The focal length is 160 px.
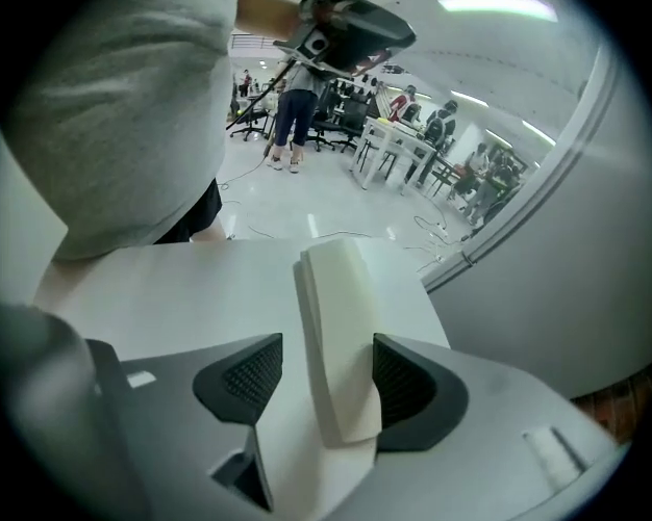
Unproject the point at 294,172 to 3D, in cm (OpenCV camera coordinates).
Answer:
(-37.8, -105.1, 169.6)

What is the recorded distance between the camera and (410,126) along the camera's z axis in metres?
1.42

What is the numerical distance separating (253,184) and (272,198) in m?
0.30

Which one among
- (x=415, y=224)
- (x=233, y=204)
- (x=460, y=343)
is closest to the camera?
(x=460, y=343)

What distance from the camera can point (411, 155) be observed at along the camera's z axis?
1703 mm

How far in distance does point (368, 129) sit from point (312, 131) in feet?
5.18

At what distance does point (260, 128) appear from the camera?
7.292 feet

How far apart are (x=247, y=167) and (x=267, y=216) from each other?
92.0cm

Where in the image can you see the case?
(333, 308)

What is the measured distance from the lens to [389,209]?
5.759ft

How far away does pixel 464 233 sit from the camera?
83.10 inches

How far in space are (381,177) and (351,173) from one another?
1.963 feet

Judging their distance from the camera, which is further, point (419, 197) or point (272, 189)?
point (419, 197)

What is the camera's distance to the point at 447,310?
43.4 cm

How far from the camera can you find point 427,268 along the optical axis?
1352mm

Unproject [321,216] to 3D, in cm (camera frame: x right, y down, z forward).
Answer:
(-4.2, -38.9, 136.2)

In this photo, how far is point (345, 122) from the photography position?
234.0cm

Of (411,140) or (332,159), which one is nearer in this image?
(411,140)
